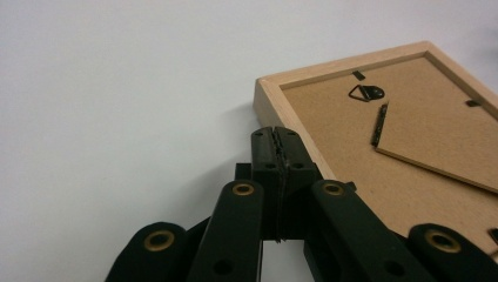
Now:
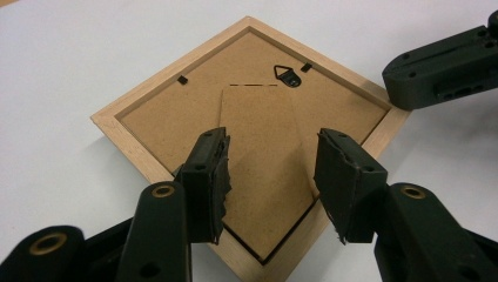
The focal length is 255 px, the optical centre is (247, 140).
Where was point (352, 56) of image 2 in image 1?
hidden
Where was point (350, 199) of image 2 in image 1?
on the gripper
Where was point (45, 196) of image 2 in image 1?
[135, 150]
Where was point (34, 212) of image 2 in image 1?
[125, 163]
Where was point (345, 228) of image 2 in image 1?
on the gripper
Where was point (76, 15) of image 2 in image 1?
out of view
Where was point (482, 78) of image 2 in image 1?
out of view
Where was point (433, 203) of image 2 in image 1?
on the gripper
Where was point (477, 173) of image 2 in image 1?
out of view
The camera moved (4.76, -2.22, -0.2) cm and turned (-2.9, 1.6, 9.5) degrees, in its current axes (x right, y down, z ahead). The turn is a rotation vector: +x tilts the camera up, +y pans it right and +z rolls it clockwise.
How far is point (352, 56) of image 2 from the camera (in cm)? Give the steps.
Match in image 1: hidden, so can't triangulate
Depth ≈ 19.5 cm
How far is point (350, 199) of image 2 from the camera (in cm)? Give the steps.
Match in image 1: it moves with the camera, so can't triangulate
Depth ≈ 7.1 cm
